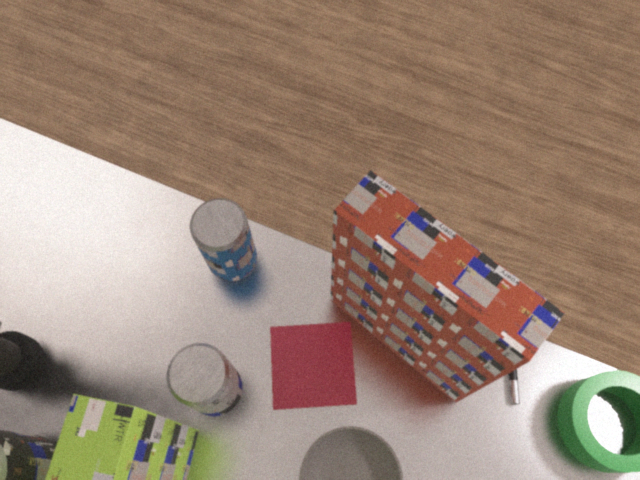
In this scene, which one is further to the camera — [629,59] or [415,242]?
[629,59]

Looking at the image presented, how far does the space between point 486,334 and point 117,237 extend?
0.529m

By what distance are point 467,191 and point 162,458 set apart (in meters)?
1.274

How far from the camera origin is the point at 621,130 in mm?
1759

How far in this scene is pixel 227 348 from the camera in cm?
77.8

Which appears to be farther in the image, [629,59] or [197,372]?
[629,59]

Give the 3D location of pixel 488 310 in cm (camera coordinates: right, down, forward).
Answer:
(13.5, 5.7, 49.7)

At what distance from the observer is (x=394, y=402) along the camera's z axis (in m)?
0.753

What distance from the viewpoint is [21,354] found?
74.1cm

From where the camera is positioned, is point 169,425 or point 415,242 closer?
point 415,242

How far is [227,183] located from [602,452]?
123.1 cm

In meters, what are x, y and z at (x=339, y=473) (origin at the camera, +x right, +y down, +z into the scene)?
(0.023, 0.271, 0.721)

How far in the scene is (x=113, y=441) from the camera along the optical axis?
482 millimetres

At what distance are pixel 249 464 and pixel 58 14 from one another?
1691 mm

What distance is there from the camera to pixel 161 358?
774 mm

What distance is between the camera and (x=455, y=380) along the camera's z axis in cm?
67.6

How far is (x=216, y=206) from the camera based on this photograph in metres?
0.714

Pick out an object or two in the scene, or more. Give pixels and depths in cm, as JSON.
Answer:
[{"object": "tile", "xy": [312, 366], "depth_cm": 76.7}]
